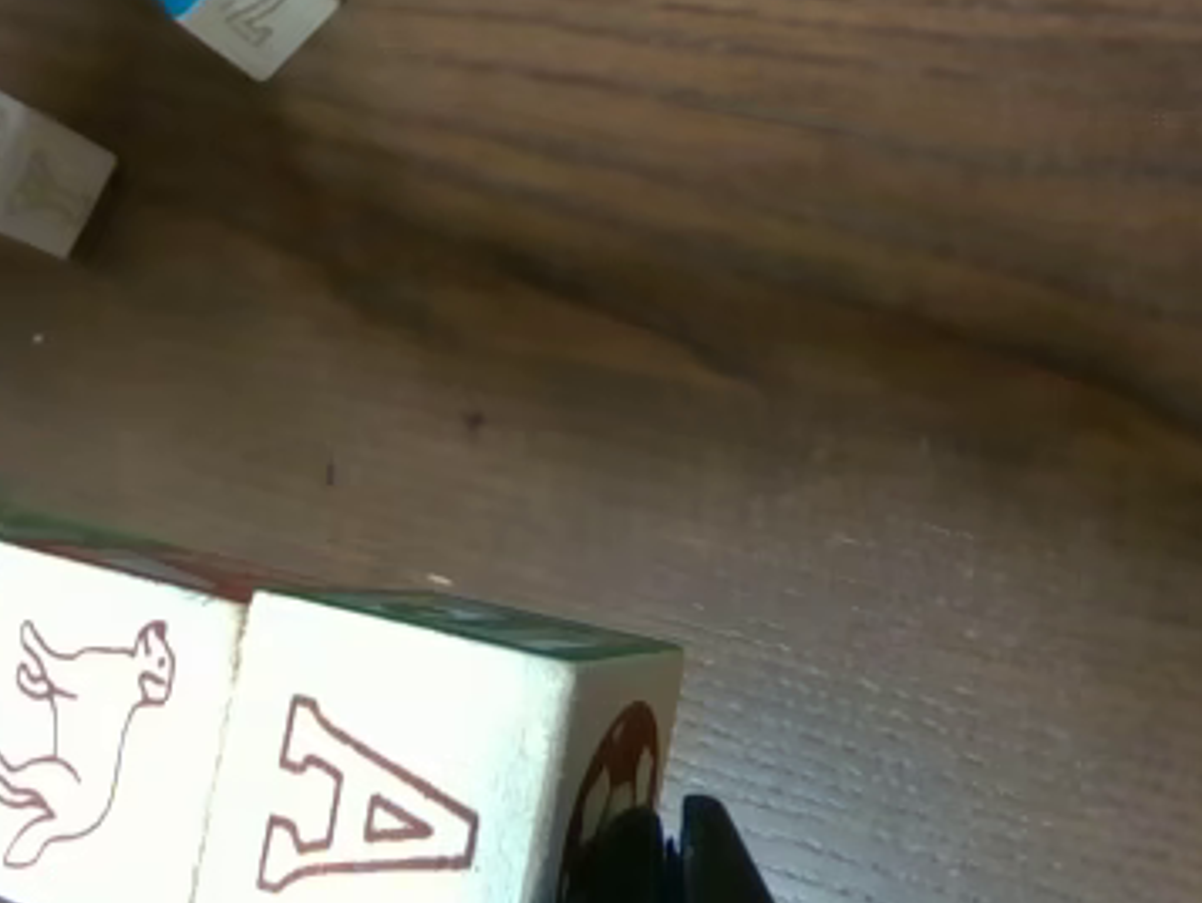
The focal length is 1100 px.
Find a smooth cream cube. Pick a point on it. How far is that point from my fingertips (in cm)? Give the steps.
Where the fingertips would meet: pixel (638, 896), depth ~ 9.5 cm
Smooth cream cube: pixel (452, 722), depth ~ 8.0 cm
Forward = object depth - fingertip depth = 8.0 - 9.5 = -1.5 cm
Right of the fingertips ~ -1.4 cm
Down from the fingertips ~ -1.8 cm
Distance = sqrt(forward**2 + right**2 + down**2) = sqrt((-1.5)**2 + (-1.4)**2 + (-1.8)**2) = 2.7 cm
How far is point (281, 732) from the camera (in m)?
0.084
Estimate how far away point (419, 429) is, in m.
0.241
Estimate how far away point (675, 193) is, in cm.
22.8
